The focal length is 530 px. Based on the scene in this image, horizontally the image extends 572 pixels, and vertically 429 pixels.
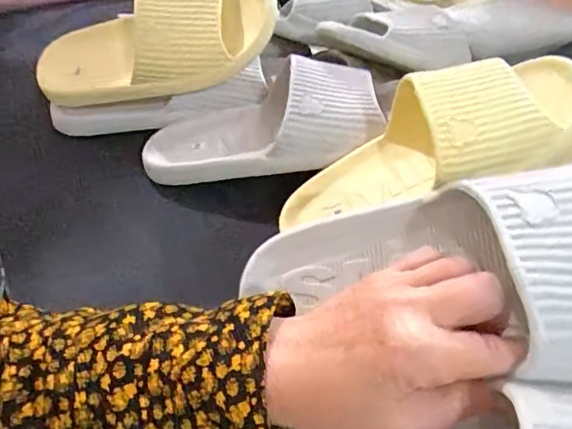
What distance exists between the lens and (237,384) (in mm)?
254

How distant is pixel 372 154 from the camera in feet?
1.49

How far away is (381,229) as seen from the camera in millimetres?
317

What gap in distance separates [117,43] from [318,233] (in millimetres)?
373

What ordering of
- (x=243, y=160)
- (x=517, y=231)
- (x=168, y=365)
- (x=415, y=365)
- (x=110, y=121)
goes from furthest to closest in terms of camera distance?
(x=110, y=121) → (x=243, y=160) → (x=168, y=365) → (x=517, y=231) → (x=415, y=365)

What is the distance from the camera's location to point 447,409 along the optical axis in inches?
9.36

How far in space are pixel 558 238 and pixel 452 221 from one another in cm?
6.9

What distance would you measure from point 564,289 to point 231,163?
325 millimetres

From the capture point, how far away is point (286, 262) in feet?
1.10

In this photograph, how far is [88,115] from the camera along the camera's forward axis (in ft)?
1.86

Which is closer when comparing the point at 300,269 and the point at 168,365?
the point at 168,365

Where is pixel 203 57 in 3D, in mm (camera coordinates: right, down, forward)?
(-83, -157, 530)

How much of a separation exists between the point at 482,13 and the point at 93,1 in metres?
0.64

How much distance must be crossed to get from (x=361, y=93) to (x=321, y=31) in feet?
0.39

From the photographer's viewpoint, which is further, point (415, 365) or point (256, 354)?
point (256, 354)

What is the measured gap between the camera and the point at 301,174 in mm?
487

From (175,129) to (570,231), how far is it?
404 millimetres

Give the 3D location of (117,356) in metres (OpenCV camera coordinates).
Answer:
(-0.089, 0.075, 0.281)

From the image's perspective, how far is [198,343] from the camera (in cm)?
27.2

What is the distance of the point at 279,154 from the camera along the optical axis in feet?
1.60

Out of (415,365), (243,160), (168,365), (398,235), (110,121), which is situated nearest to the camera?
(415,365)

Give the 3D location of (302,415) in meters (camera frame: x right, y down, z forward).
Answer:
(0.008, 0.095, 0.249)

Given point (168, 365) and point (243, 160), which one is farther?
point (243, 160)
